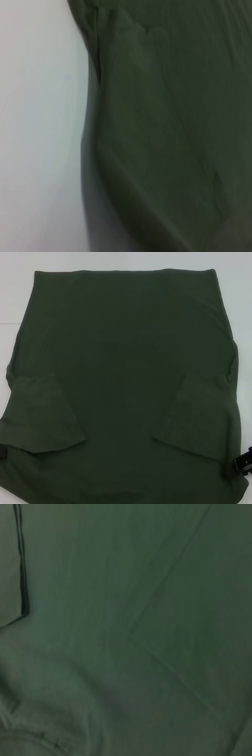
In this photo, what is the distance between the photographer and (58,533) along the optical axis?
348 mm

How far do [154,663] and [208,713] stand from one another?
0.054m

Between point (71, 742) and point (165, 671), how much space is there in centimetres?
11.4

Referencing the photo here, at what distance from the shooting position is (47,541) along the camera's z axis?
1.175 ft

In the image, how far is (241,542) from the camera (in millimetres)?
217

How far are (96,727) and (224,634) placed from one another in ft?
0.434

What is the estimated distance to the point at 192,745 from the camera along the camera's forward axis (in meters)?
0.229

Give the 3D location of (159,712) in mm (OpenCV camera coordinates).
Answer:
(23, 57, 248)

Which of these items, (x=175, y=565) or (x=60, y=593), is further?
(x=60, y=593)

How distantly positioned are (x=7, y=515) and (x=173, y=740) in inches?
12.22

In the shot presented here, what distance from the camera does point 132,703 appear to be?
0.266 meters

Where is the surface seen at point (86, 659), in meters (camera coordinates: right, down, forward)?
(-0.033, 0.025, 0.303)

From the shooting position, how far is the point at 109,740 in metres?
0.277

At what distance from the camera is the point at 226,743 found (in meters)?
0.214

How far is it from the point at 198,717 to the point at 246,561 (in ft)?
0.335

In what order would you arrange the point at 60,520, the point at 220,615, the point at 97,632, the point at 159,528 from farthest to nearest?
1. the point at 60,520
2. the point at 97,632
3. the point at 159,528
4. the point at 220,615

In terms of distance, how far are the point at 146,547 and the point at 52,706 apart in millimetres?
164

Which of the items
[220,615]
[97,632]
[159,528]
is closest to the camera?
[220,615]

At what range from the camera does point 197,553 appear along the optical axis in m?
0.237

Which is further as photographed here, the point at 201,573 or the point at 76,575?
the point at 76,575

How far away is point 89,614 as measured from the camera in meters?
0.307

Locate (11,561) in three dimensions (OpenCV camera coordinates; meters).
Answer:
(-0.122, -0.074, 0.394)

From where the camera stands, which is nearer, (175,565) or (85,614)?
(175,565)
